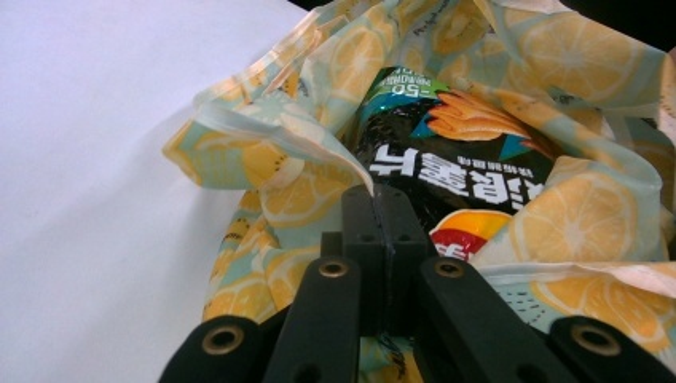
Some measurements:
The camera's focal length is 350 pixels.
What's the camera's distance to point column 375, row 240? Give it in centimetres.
Maybe 8.3cm.
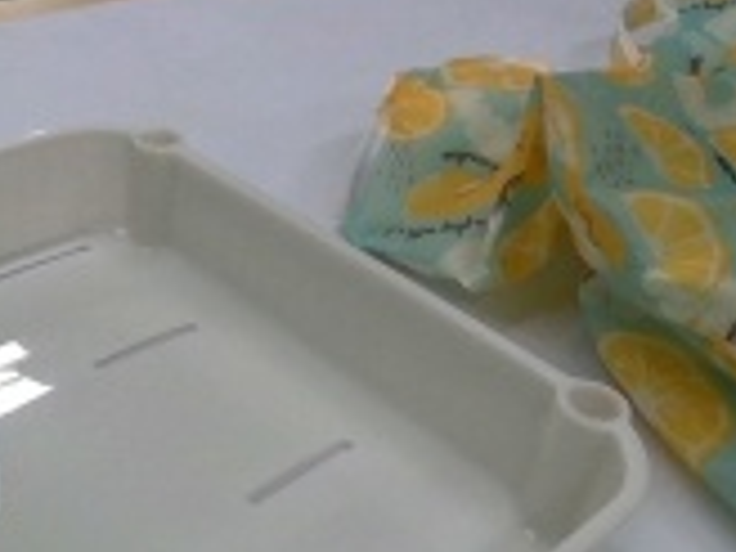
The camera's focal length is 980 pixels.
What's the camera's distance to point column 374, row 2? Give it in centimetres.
Maybe 57.6cm.
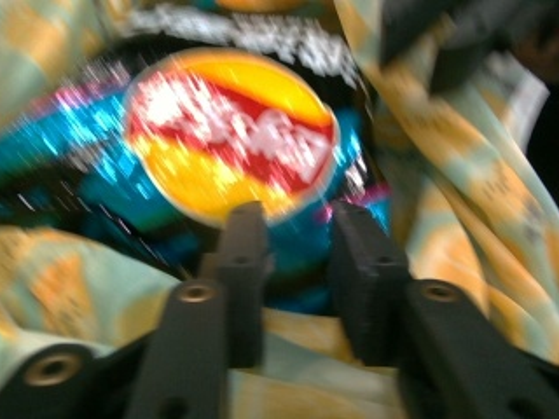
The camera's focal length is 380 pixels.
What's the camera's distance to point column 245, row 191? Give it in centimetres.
Maybe 11.2cm.
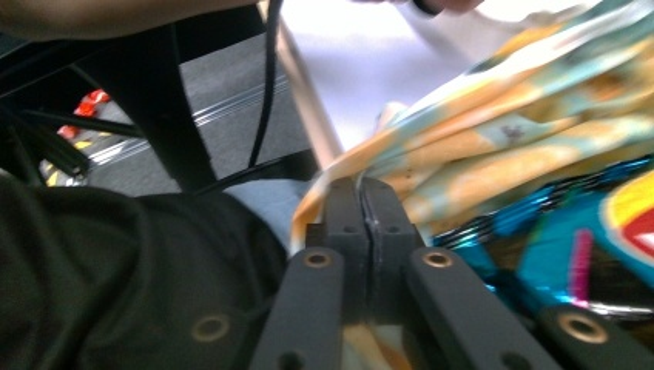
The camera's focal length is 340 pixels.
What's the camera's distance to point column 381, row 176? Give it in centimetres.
Maybe 11.7cm.
